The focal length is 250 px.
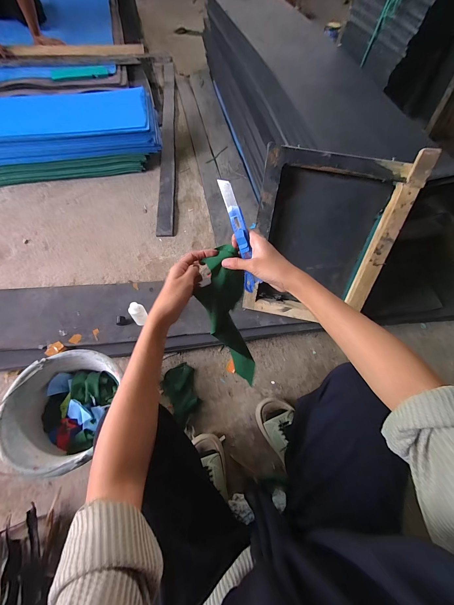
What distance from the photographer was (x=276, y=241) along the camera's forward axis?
26.11 inches

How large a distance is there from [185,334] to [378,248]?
0.539 metres

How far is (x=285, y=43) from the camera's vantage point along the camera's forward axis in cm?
94.4

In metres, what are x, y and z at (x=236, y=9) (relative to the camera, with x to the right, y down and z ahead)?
(0.042, -1.327, 1.143)

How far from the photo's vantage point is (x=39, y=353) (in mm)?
670

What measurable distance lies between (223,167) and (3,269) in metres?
0.931

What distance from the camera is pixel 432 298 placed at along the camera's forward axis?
795mm

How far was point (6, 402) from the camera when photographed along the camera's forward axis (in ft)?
1.764

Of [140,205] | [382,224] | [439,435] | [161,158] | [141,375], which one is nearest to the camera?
[439,435]

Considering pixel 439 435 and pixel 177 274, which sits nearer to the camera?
pixel 439 435

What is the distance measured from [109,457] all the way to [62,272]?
0.776 metres

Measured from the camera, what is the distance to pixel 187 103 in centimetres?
140.2

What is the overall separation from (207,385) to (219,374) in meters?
0.047

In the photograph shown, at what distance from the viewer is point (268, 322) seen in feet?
2.415

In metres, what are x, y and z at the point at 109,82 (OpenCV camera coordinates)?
(-0.646, -1.205, 1.383)

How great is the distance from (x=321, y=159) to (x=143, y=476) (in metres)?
0.617

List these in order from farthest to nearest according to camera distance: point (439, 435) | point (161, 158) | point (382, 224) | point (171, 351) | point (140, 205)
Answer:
point (161, 158)
point (140, 205)
point (171, 351)
point (382, 224)
point (439, 435)

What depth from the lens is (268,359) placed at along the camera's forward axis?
29.80 inches

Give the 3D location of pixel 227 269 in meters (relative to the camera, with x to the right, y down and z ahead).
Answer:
(0.001, -0.051, 0.396)

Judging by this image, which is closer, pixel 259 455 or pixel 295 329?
pixel 259 455

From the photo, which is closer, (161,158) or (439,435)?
(439,435)

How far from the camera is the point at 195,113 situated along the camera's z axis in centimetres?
135.0

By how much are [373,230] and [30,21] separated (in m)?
2.208
